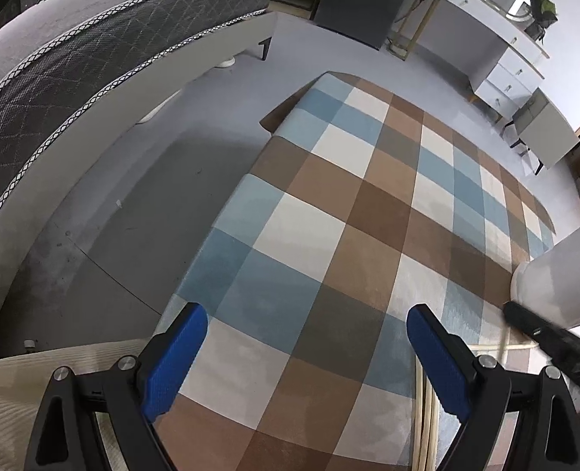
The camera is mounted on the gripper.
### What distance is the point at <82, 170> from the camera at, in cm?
43.3 cm or so.

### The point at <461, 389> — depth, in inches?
Approximately 2.2 in.

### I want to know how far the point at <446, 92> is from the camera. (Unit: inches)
The depth is 51.8 in.

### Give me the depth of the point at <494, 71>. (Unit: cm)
Depth: 105.6 cm.

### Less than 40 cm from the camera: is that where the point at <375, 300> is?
yes

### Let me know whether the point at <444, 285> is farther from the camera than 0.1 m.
yes

